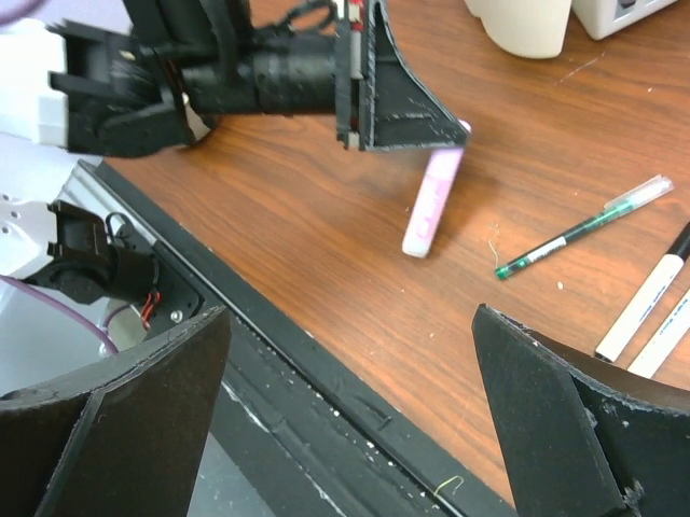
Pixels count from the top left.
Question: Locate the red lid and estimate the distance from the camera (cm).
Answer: Not in frame.

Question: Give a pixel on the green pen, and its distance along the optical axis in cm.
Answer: <571, 233>, 33.1 cm

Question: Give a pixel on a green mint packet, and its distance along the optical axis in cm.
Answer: Green mint packet not found.

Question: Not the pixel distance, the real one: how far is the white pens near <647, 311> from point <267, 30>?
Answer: 33.2 cm.

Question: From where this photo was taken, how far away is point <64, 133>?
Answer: 27.0 cm.

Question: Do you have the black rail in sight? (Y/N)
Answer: Y.

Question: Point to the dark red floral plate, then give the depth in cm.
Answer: No dark red floral plate in view.

